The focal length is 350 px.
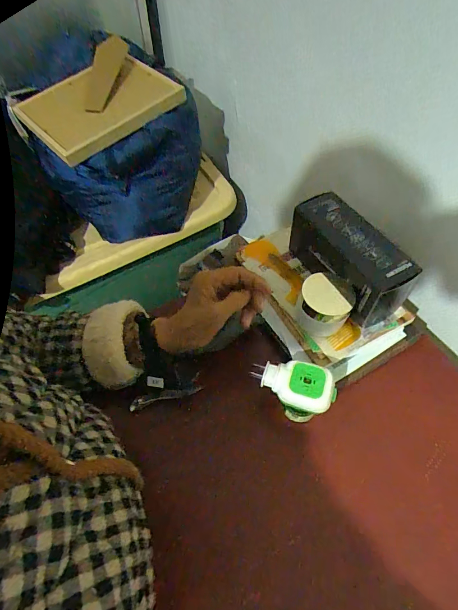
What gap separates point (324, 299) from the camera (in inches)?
16.83

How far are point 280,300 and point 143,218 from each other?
1.428 feet

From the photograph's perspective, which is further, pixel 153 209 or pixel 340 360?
pixel 153 209

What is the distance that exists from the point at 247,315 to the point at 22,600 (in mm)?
296

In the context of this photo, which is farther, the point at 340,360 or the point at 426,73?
the point at 340,360

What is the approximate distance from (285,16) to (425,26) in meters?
0.28

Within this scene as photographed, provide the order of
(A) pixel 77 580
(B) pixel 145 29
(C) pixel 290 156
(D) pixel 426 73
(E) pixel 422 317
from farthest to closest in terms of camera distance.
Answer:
(B) pixel 145 29 → (C) pixel 290 156 → (E) pixel 422 317 → (D) pixel 426 73 → (A) pixel 77 580

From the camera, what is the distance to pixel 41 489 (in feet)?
0.67

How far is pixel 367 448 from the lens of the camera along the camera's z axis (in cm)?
43.6

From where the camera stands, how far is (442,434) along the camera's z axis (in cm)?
42.7

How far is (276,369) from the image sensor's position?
39.5 cm

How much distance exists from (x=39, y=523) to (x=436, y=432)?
1.424 ft

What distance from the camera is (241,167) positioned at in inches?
39.62

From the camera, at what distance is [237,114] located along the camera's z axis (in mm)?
837

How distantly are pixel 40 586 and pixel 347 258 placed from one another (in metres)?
0.42

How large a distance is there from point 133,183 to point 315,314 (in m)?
0.49

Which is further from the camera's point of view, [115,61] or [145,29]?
[145,29]

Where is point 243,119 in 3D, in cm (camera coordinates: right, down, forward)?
(3.6, -45.3, 84.4)

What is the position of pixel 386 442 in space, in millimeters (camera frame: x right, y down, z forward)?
(198, 173, 434)

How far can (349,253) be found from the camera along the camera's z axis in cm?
44.2

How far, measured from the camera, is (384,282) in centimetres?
40.6

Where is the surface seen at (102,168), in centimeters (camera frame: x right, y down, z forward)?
(-25.5, -27.5, 69.7)

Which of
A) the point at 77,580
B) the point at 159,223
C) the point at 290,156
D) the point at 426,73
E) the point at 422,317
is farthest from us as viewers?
the point at 290,156
